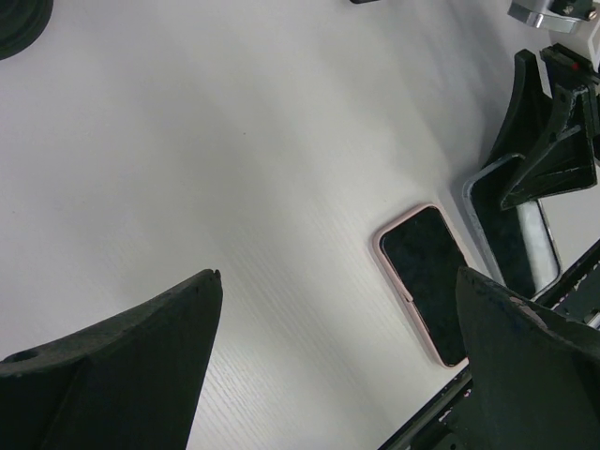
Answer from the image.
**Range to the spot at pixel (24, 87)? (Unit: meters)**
0.302 meters

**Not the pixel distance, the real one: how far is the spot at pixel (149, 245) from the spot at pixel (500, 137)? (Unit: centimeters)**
32.1 centimeters

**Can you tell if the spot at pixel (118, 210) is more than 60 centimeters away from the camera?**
No

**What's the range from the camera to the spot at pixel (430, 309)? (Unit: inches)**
14.3 inches

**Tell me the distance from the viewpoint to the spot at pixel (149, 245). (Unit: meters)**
0.319 meters

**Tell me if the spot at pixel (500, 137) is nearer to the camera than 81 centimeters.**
Yes

